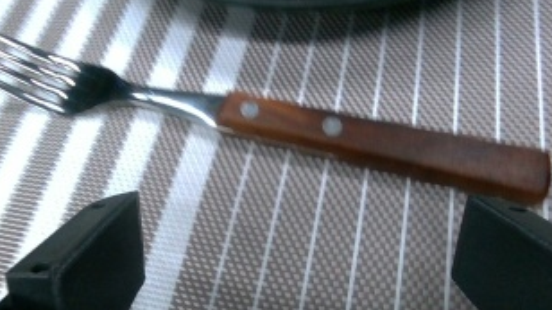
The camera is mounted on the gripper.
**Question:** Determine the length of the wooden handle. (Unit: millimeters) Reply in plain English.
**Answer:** The estimated length of the wooden handle is 102 millimetres.

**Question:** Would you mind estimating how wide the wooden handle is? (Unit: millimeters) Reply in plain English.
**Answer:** A grasp on the wooden handle requires a jaw opening of about 15 millimetres.

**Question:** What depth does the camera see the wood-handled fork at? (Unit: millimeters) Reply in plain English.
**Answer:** From the lens, the wood-handled fork is about 151 millimetres away.

